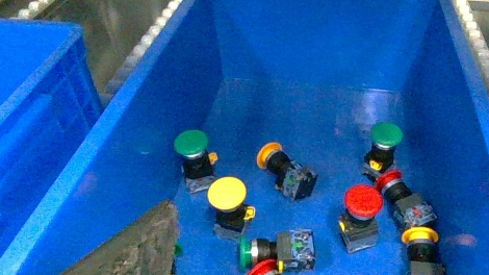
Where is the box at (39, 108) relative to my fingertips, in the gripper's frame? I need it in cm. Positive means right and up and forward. (-26.8, -11.3, 27.8)
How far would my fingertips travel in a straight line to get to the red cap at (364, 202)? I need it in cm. 33.5
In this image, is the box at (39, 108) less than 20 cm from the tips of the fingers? No
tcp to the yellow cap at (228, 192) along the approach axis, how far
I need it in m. 0.265
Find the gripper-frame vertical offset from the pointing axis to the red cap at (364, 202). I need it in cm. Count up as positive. -21.0
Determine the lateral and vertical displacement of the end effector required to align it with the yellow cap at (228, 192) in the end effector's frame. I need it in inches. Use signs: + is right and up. (-3.6, -8.1)
